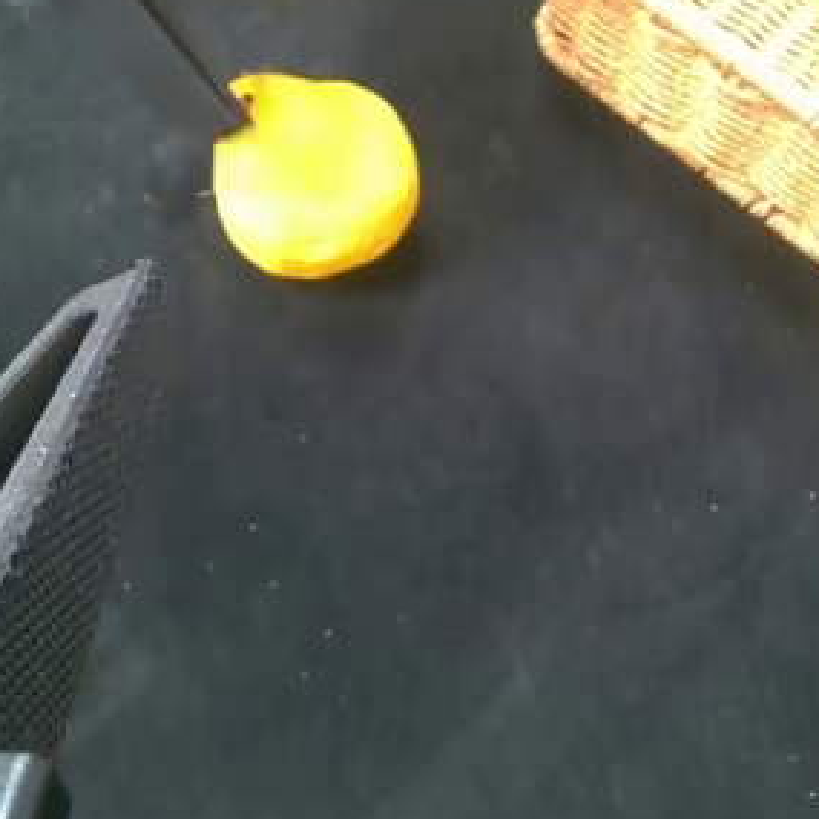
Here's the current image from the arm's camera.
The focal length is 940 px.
How wide does the yellow pear-shaped fruit measure in centimeters? No need to be exact. Number only. -> 7
